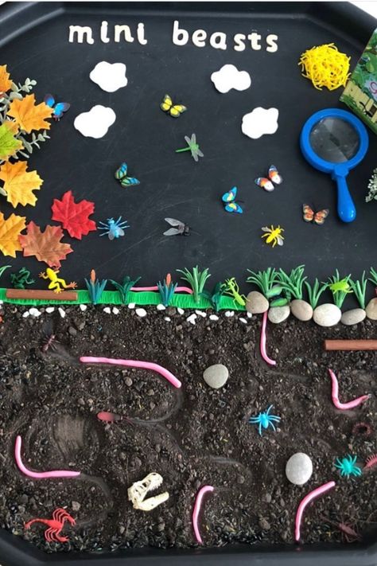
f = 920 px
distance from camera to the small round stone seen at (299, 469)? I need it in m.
1.450 m

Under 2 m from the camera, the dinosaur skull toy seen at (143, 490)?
yes

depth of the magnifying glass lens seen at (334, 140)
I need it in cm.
159.2 cm

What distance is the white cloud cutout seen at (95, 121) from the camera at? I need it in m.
1.610 m

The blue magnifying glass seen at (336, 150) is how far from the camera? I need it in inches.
62.4 in

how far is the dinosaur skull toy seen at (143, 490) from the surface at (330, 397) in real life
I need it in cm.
33.8 cm

